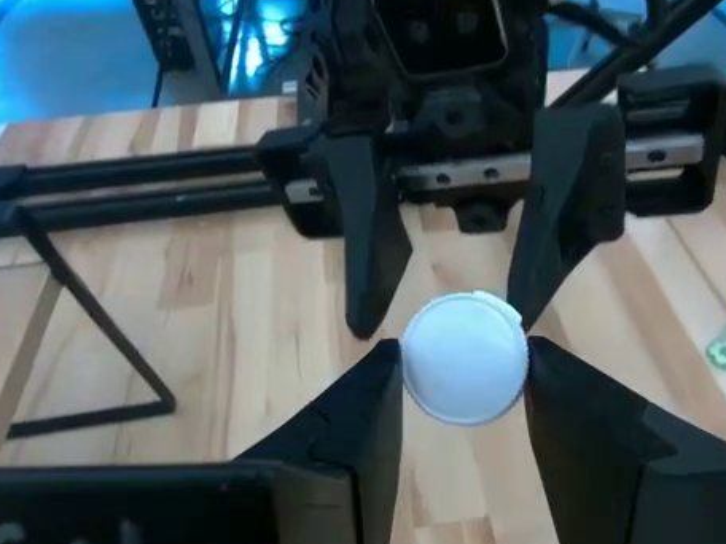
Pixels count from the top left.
Operator: How far away does point (212, 70) sit from the point where this was shot?
a: 93 centimeters
b: 181 centimeters
Robot: b
Operator: Point (470, 328) — depth?
a: 5 centimeters
b: 10 centimeters
c: 31 centimeters
d: 17 centimeters
Robot: b
Operator: How far away from the viewer does point (656, 320) sit?
a: 37 centimeters
b: 61 centimeters
c: 14 centimeters
d: 22 centimeters
Robot: a
Operator: Which is farther out, point (266, 355) or point (245, 112)?
a: point (266, 355)
b: point (245, 112)
Robot: b
Operator: How far is point (245, 112) located from point (470, 328)?
a: 55 centimeters
b: 37 centimeters
Robot: a
